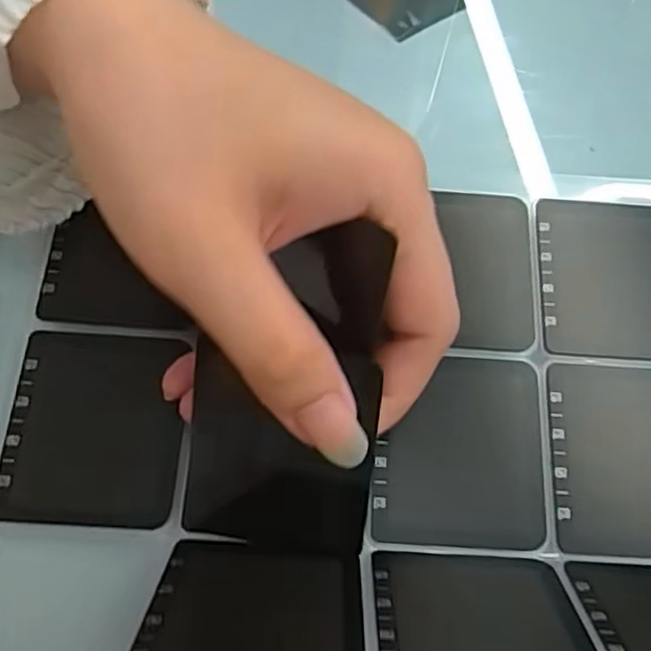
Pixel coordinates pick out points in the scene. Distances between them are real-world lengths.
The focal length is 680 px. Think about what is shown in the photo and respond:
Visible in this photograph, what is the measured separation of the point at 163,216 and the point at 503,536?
12.8 centimetres

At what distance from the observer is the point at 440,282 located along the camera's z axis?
0.163 m

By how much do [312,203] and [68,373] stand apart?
0.101 meters

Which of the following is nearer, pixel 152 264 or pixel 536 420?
pixel 152 264

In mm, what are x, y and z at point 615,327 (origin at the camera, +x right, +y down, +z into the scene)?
(93, 1, 214)

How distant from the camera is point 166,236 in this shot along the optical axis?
5.67 inches

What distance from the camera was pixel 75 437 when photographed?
0.660 feet

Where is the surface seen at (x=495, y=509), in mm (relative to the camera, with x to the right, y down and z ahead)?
(49, 53, 195)

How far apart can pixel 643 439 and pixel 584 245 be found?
0.218 feet

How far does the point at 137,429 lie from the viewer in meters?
0.203

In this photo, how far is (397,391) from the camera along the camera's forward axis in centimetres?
17.4

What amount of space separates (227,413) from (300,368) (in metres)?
0.072

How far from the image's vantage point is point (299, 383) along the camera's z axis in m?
0.156

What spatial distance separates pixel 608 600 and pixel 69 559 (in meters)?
0.147

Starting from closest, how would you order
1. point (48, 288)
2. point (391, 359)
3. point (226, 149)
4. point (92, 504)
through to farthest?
point (226, 149) < point (391, 359) < point (92, 504) < point (48, 288)

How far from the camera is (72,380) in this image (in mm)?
206

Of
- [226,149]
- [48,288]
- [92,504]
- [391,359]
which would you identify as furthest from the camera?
[48,288]

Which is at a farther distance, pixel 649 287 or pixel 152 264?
pixel 649 287

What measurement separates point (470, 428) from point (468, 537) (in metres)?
0.031

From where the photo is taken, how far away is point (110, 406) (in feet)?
0.673

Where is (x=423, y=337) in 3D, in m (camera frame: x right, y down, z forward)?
(0.025, 0.003, 0.169)

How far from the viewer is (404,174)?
153 millimetres

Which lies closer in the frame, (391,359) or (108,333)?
(391,359)
